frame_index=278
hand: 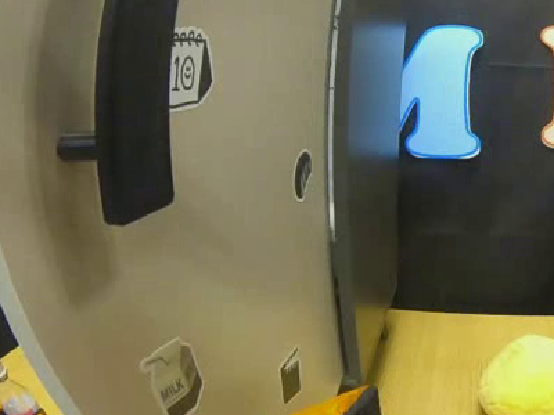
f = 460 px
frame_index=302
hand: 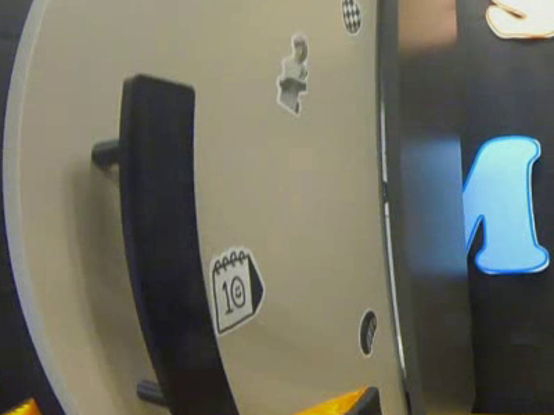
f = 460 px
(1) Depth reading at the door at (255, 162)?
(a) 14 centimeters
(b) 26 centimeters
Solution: (b) 26 centimeters
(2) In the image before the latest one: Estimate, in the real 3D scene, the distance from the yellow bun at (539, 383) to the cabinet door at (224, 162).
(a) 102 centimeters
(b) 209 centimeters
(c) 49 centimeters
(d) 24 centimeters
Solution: (c) 49 centimeters
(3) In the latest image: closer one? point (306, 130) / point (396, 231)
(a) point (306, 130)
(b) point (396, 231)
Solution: (a) point (306, 130)
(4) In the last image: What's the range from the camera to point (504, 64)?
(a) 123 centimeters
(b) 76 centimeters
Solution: (b) 76 centimeters
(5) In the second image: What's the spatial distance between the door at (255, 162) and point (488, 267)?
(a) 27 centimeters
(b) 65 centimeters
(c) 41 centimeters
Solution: (b) 65 centimeters
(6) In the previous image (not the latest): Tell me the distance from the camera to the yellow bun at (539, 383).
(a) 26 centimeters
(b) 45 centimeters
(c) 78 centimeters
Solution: (b) 45 centimeters
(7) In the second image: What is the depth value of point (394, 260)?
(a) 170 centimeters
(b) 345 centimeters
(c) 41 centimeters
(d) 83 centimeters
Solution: (c) 41 centimeters
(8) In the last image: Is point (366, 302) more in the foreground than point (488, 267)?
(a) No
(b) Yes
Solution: (b) Yes
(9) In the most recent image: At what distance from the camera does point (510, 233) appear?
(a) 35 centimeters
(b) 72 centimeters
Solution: (b) 72 centimeters
